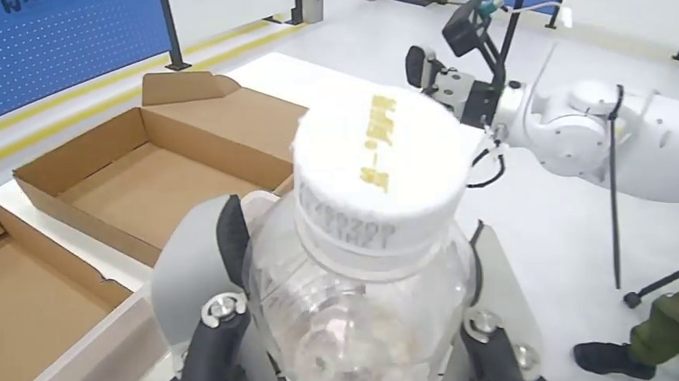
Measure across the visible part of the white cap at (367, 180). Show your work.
Physical size ≈ 3.5 cm
Endpoints: (295, 183), (466, 177)
Size in pixels = sqrt((466 - 295)^2 + (183 - 177)^2) = 171 px
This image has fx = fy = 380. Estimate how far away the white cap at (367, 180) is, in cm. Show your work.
Depth = focal length * physical size / size in pixels = 380 * 3.5 / 171 = 7.8 cm
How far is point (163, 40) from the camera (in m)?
2.607
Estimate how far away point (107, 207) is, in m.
0.527
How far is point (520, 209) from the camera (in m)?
1.817
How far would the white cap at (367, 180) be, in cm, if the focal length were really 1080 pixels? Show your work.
Depth = focal length * physical size / size in pixels = 1080 * 3.5 / 171 = 22.1 cm
